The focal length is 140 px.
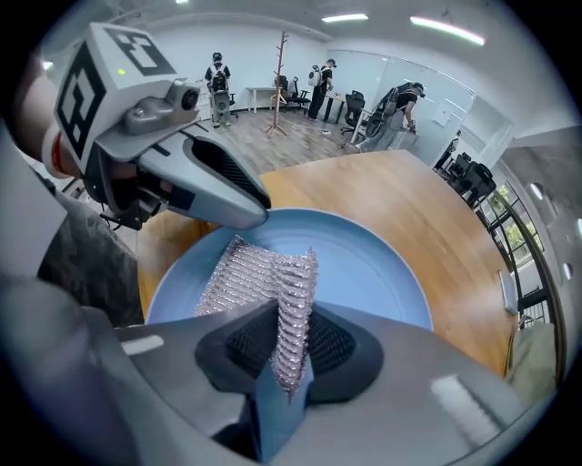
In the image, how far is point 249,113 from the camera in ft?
9.96

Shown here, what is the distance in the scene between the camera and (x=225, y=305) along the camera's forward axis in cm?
11.1

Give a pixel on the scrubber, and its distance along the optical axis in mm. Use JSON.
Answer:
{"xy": [263, 278], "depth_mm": 122}

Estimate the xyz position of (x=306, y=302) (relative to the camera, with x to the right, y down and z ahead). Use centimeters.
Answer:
(0.9, 4.3, 8.0)

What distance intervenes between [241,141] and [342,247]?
8.122ft

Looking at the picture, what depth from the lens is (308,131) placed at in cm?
243.4

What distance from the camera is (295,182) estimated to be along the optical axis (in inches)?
8.68

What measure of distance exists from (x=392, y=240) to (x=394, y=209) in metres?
0.08

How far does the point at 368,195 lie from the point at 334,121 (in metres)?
4.60

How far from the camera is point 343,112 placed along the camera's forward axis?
2.96 meters

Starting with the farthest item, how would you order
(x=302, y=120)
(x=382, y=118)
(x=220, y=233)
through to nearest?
(x=302, y=120) > (x=382, y=118) > (x=220, y=233)

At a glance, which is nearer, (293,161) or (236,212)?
(236,212)

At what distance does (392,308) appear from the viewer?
0.370 ft

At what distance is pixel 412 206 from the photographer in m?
0.23

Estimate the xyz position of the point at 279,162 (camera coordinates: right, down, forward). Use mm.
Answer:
(-150, -902, 1624)

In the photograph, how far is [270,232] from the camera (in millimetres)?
142

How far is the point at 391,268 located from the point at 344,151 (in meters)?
2.57

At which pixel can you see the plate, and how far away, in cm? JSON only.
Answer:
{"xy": [374, 265], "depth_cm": 13.5}

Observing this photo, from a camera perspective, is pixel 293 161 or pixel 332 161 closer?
pixel 332 161
